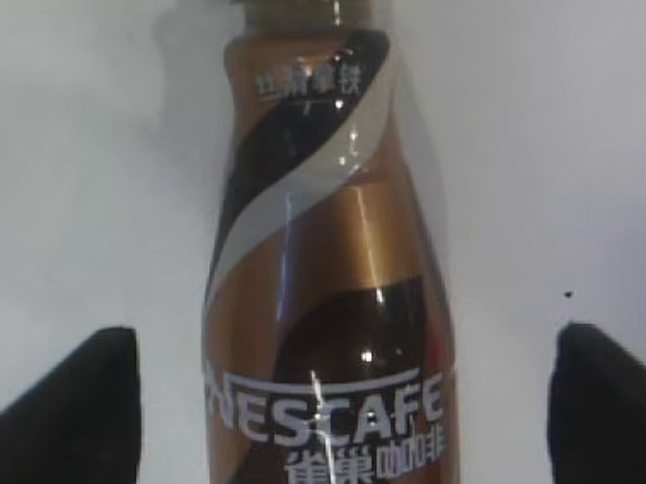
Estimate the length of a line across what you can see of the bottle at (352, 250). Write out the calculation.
Actual span ≈ 4.7 cm
Edge pixels: (214, 256), (431, 247)
Span in pixels = sqrt((431 - 214)^2 + (256 - 247)^2) = 217 px
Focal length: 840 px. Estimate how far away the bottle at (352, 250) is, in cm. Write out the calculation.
Distance = focal length * actual span / span in pixels = 840 * 4.7 / 217 = 18.2 cm
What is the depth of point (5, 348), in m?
0.222
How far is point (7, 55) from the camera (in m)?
0.207
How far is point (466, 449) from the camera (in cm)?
23.6
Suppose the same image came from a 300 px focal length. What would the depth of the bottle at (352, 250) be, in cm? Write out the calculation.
Distance = focal length * actual span / span in pixels = 300 * 4.7 / 217 = 6.5 cm
